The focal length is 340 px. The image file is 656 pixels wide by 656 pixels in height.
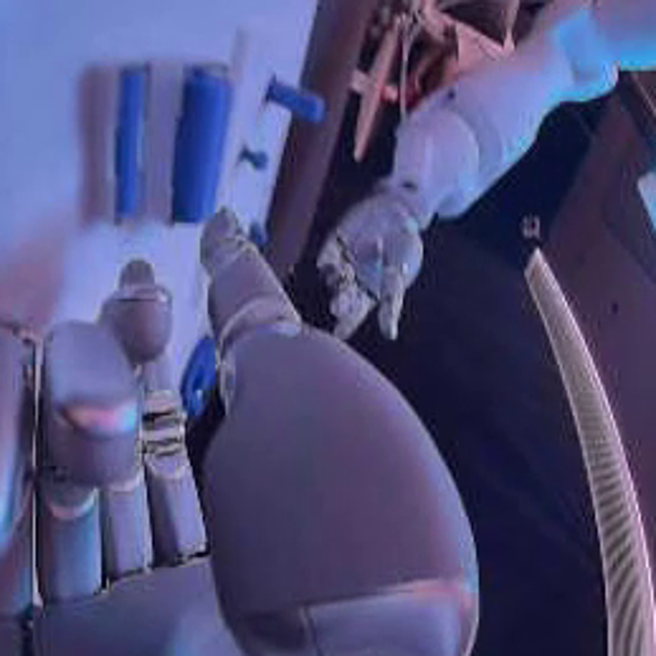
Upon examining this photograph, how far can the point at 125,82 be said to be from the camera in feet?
0.333

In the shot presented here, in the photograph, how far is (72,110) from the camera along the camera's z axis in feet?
0.299

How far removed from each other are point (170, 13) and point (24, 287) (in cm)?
11.9

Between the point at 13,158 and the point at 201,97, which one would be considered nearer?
the point at 13,158

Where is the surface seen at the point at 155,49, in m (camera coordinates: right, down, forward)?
(-0.068, -0.104, 0.123)

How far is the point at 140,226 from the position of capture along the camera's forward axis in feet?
0.525

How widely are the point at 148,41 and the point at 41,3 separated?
0.189 feet

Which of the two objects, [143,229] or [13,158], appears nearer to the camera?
[13,158]

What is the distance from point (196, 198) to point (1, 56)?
108mm

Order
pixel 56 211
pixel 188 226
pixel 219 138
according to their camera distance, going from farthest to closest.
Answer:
1. pixel 188 226
2. pixel 219 138
3. pixel 56 211

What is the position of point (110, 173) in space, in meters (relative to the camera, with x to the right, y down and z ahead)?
(-0.091, -0.058, 0.123)

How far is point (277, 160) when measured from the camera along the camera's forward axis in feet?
1.159

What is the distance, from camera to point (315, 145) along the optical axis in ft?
1.785

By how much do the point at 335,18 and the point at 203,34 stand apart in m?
0.320

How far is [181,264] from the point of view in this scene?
0.223 meters

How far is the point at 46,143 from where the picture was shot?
0.085 meters

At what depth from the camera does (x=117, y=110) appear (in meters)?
0.107

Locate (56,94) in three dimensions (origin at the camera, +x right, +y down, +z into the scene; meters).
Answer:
(-0.086, -0.069, 0.082)

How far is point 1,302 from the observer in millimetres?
84

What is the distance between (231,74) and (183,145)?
3.00 inches

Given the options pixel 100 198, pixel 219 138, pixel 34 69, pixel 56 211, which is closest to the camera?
pixel 34 69

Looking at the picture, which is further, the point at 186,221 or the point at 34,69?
the point at 186,221
